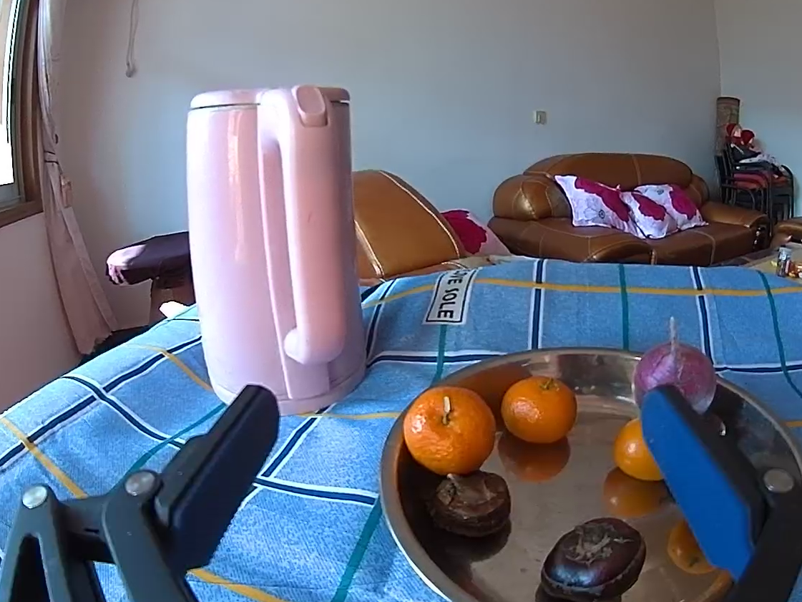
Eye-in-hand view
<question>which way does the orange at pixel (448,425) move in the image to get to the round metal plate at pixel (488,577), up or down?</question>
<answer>down</answer>
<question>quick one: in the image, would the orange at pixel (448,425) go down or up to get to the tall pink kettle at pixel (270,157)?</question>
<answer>up</answer>
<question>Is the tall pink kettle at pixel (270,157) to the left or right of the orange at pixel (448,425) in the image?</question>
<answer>left</answer>
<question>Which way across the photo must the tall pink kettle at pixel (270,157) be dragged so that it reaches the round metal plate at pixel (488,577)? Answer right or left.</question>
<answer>right</answer>
